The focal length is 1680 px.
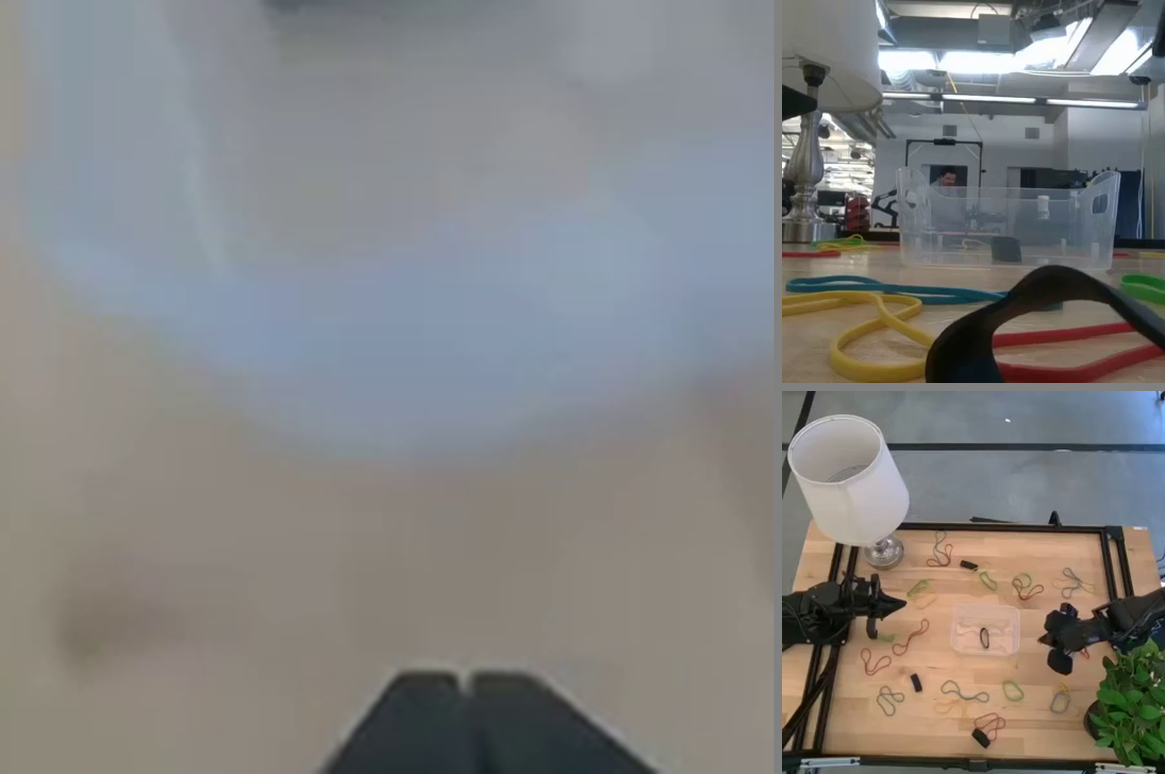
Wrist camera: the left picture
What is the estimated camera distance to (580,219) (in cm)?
24.3

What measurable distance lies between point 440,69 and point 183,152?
0.133 feet

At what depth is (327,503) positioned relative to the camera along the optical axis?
0.233 meters

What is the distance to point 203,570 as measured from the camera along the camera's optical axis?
0.763 feet

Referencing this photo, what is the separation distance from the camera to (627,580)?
0.736 ft

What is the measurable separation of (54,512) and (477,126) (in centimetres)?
8.3

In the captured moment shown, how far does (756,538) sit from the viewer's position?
8.83 inches

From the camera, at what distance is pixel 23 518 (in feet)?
0.782

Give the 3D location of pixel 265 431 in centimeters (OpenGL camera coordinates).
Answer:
(-1.8, -0.7, -23.8)

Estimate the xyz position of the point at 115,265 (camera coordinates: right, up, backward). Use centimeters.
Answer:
(-4.1, 1.8, -25.1)

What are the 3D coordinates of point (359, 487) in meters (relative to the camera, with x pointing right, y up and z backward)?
(-0.004, -0.014, -0.233)

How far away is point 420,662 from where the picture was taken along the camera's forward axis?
0.735 feet

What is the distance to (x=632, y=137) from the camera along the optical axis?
246 mm

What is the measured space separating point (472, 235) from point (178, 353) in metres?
0.046

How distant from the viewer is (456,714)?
9.9 centimetres
